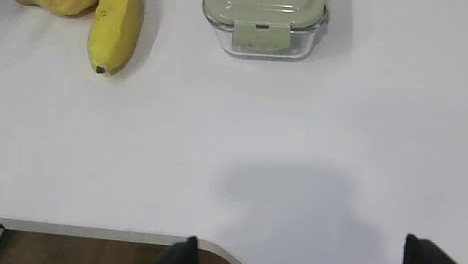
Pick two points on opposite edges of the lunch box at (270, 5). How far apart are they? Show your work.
Actual size ≈ 10.2 cm
Endpoints: (202, 5), (328, 5)
Size in the image = 328 − 202 = 126 px
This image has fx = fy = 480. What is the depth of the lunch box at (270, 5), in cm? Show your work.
Distance = focal length × actual size / size in the image = 480 × 10.2 / 126 = 38.9 cm
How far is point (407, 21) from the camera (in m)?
0.485
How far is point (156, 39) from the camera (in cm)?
44.2
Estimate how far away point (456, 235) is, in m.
0.353
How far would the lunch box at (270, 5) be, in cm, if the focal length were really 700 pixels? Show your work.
Distance = focal length × actual size / size in the image = 700 × 10.2 / 126 = 56.7 cm
